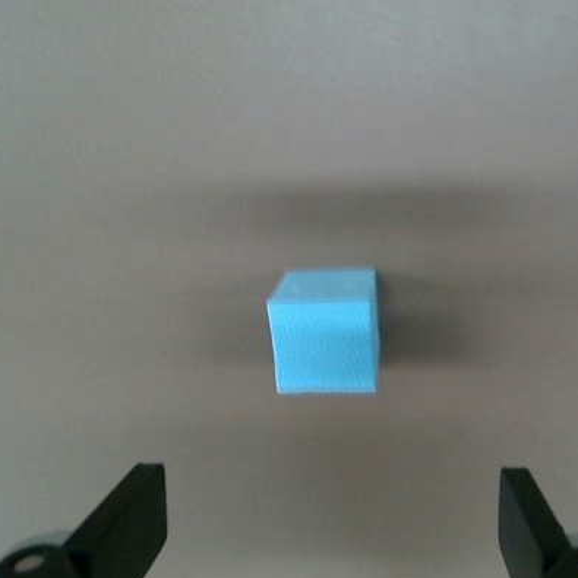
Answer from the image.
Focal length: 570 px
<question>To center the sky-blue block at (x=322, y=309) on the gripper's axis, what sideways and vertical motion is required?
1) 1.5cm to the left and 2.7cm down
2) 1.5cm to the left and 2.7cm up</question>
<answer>2</answer>
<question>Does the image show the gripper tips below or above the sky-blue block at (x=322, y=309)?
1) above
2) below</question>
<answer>2</answer>
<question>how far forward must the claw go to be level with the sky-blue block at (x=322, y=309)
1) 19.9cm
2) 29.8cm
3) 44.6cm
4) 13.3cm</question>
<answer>4</answer>
